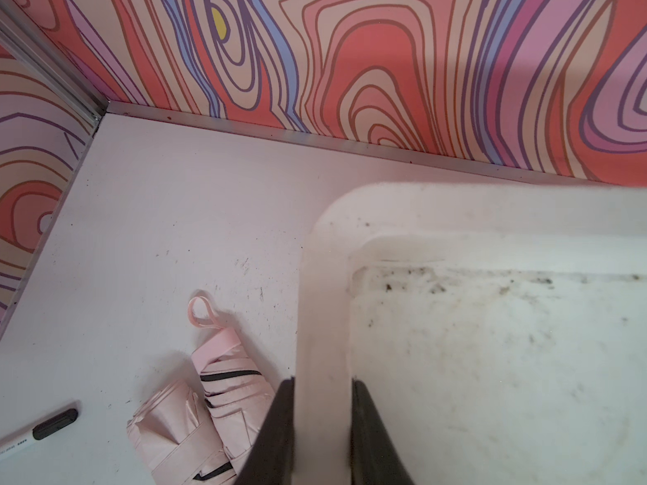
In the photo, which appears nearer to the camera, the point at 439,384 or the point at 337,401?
the point at 337,401

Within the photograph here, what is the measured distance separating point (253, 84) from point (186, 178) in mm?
155

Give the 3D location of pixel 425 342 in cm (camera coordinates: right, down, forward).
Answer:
(3.8, 3.5, 10.4)

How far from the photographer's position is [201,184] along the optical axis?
39.2 centimetres

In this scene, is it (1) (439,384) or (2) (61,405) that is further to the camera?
(2) (61,405)

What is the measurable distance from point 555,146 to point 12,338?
730 millimetres

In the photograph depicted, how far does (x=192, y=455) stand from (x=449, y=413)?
0.282 meters

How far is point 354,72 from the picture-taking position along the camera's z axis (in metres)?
0.328

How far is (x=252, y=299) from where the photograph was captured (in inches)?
13.75

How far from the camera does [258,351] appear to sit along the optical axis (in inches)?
13.14

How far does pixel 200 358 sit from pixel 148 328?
0.280 feet

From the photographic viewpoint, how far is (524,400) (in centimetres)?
9.9

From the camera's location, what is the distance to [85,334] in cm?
33.9

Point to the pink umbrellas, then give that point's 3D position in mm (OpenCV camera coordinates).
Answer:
[195,425], at (-131, 175, 282)

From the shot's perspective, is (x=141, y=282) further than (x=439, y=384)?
Yes

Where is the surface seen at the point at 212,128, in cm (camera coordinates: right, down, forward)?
(-17.5, -16.8, 43.3)

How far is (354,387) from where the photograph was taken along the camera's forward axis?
8.7 centimetres

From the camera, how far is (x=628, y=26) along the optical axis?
241mm
